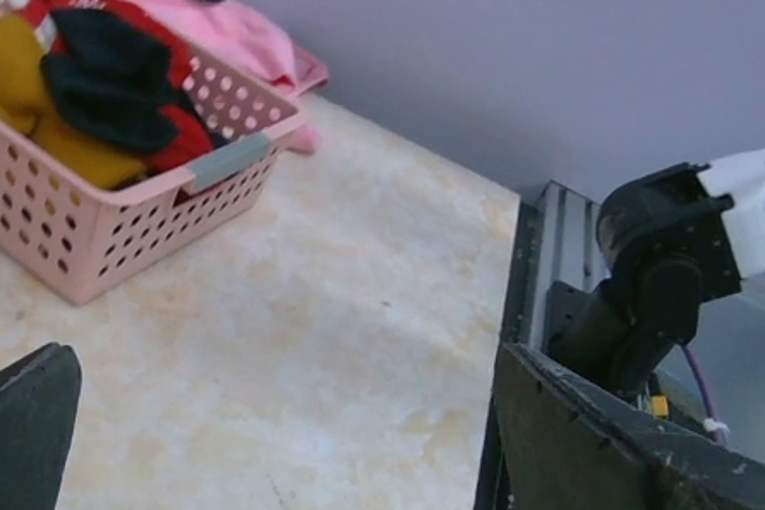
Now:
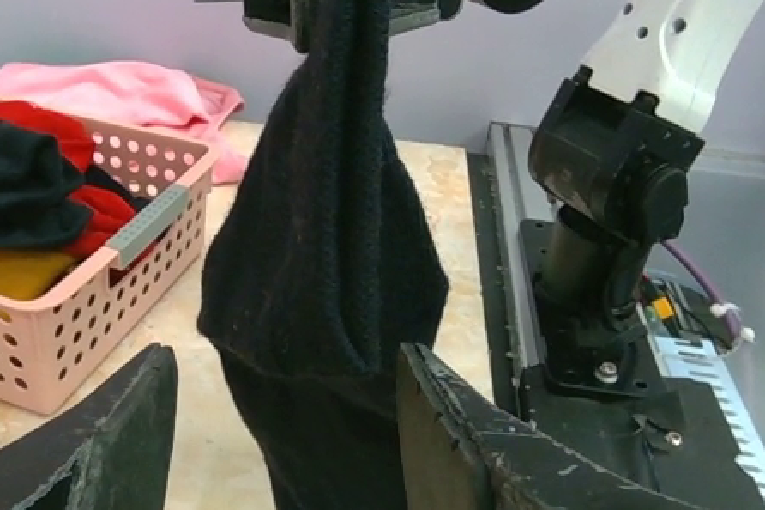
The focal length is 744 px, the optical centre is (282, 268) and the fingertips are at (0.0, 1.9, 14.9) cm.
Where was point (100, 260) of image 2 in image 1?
[177, 178]
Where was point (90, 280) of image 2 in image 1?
[161, 193]
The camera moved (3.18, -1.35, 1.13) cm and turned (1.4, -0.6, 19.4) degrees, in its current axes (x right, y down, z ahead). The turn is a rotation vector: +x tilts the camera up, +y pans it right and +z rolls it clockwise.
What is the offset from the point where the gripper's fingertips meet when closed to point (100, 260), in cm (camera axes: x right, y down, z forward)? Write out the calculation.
Same point in image 1: (177, 178)
Lens distortion: small
Without the rotation = (177, 178) rotated by (-1.4, 0.6, -19.4) degrees = (164, 235)
Shift in x = 164 − 100 = 64 px
Pixels from centre = 164 − 282 = -118 px
Depth = (focal length × move right − pixels from centre × move ahead) / shift = (744 × 3.18 − (-118) × 1.13) / 64 = (2365.92 − (-133.34)) / 64 = 2499.26 / 64 = 39.1 cm
Right of the camera = (x − centre x) × depth / focal length = (100 − 282) × 39.1 / 744 = -9.6 cm
Down from the camera = (y − centre y) × depth / focal length = (260 − 268) × 39.1 / 744 = -0.4 cm
From the fingertips = (right, down, depth) − fingertips = (-9.6, -0.4, 39.1) − (0.0, 1.9, 14.9) = (-9.6, -2.3, 24.2) cm
Between the fingers? no
